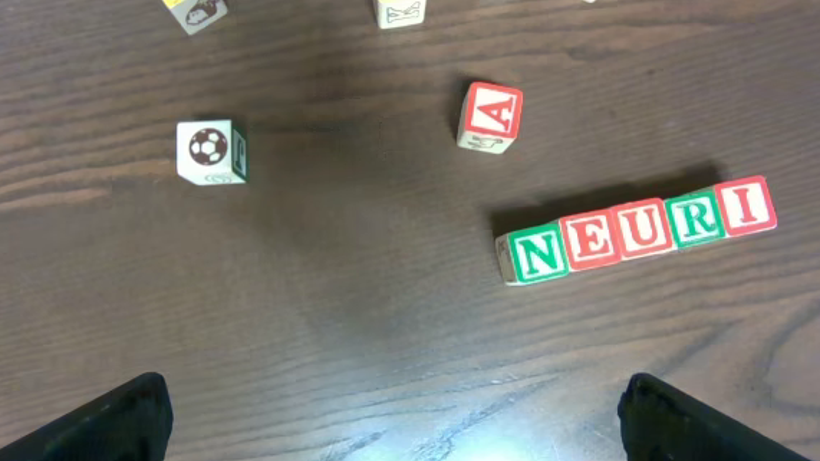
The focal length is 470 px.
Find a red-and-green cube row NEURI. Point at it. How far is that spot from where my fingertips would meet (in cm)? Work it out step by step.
Where the fingertips would meet: pixel (386, 403), depth ≈ 9.5 cm
Red-and-green cube row NEURI: pixel (593, 240), depth ≈ 25.6 cm
Forward = object depth - fingertip depth = 25.6 - 9.5 = 16.1 cm
Right of the fingertips ≈ 11.2 cm
Down from the fingertips ≈ -3.2 cm
Distance = sqrt(forward^2 + right^2 + down^2) = sqrt(16.1^2 + 11.2^2 + (-3.2)^2) = 19.9 cm
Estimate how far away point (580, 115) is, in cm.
29.4
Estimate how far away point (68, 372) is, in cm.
27.2
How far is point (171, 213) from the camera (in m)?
0.283
